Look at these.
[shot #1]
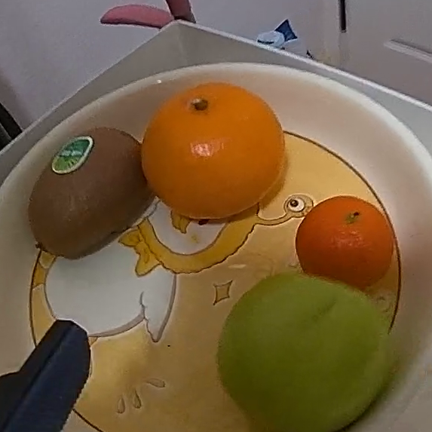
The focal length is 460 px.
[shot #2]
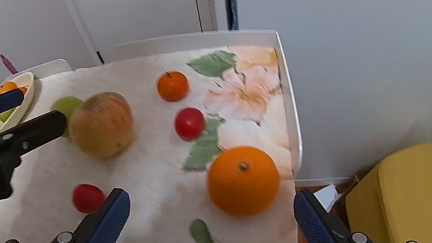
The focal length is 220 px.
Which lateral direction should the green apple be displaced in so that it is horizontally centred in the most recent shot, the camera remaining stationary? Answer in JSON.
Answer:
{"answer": "right"}
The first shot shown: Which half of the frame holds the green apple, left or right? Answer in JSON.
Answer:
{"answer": "right"}
